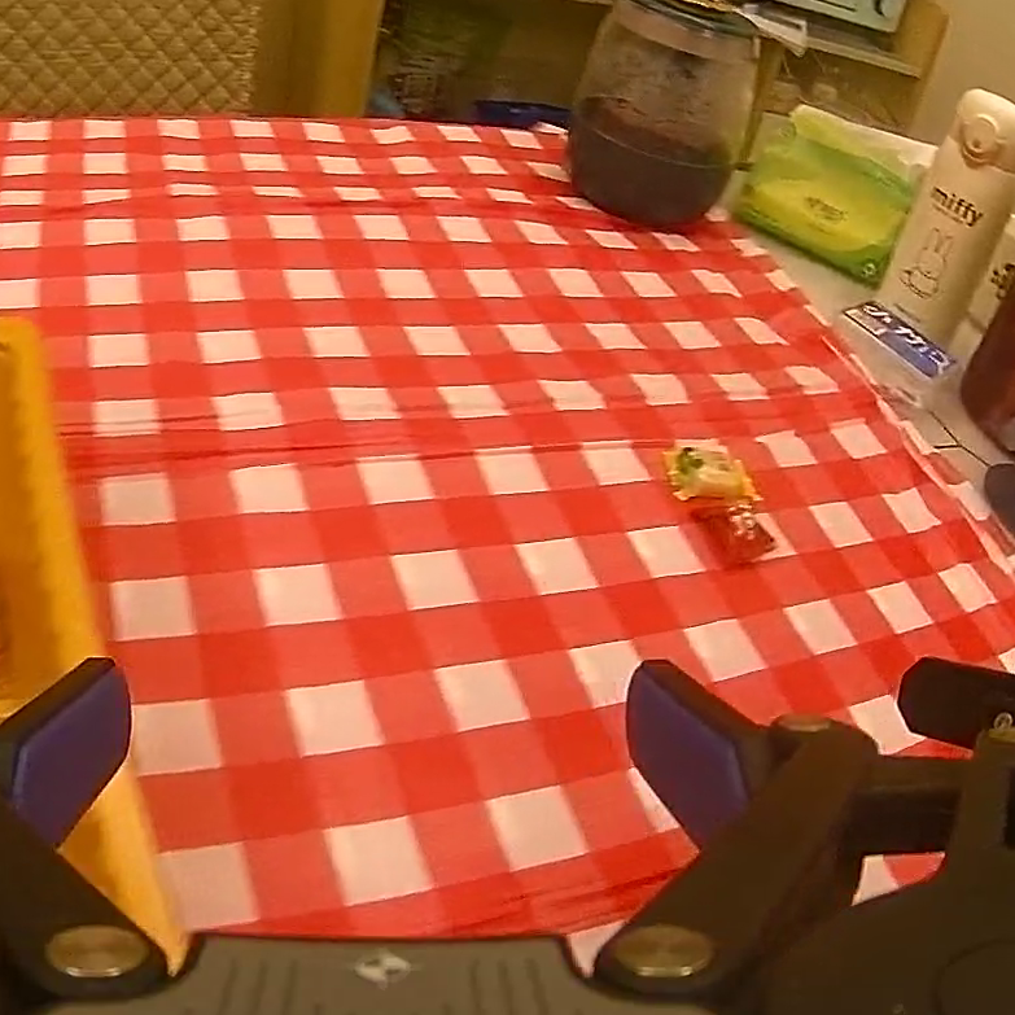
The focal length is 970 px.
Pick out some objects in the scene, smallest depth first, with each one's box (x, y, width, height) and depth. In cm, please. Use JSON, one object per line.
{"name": "red snack packet", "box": [692, 502, 83, 64], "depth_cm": 42.2}
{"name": "small wrapped candy", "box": [664, 443, 94, 60], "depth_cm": 45.2}
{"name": "green tissue pack", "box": [731, 106, 204, 180], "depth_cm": 68.6}

